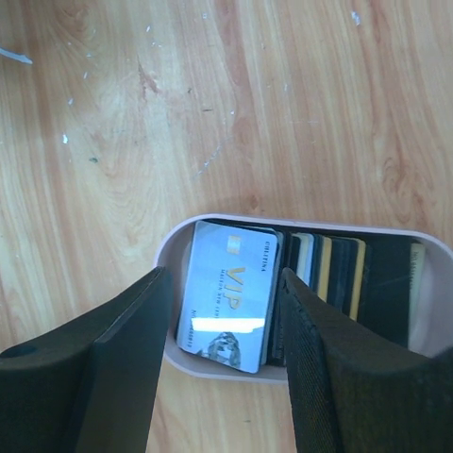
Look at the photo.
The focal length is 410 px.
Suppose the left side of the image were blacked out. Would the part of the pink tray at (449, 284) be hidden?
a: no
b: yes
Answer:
a
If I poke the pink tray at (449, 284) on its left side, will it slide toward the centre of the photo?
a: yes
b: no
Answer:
b
